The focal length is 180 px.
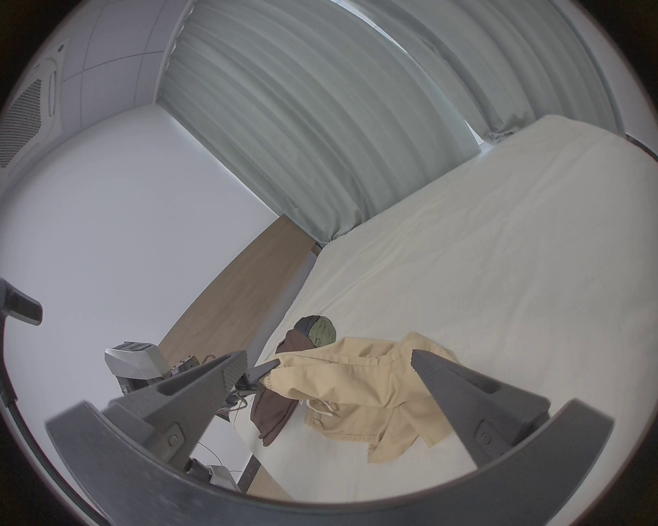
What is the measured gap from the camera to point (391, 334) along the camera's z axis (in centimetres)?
43.9

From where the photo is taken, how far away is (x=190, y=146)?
1.19 m

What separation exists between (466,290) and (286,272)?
1.15m

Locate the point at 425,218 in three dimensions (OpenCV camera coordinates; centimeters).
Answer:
(43.0, -20.0, 71.5)

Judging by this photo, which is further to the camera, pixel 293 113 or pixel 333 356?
pixel 293 113

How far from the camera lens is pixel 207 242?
1080mm

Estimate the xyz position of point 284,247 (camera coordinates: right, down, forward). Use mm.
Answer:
(-350, -129, 1385)

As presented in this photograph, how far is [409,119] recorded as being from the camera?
770mm

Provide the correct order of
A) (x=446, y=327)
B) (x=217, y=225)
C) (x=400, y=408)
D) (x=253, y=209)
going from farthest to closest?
(x=253, y=209) → (x=217, y=225) → (x=446, y=327) → (x=400, y=408)

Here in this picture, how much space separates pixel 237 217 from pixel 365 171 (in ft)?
3.38

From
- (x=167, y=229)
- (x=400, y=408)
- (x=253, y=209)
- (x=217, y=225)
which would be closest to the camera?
(x=400, y=408)

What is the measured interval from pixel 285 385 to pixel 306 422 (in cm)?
23.7

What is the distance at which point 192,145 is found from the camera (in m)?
1.21

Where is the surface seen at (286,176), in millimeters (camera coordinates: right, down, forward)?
(-333, -686, 1293)

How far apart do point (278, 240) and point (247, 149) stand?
79.5cm

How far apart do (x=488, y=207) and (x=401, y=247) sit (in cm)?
36.2

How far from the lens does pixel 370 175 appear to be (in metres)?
1.09

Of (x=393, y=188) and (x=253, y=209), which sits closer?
(x=393, y=188)

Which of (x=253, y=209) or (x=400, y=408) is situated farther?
(x=253, y=209)

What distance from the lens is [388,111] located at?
2.547 feet

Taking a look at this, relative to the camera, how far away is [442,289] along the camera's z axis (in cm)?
41.1

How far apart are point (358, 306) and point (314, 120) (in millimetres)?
1132

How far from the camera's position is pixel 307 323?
2.377 feet
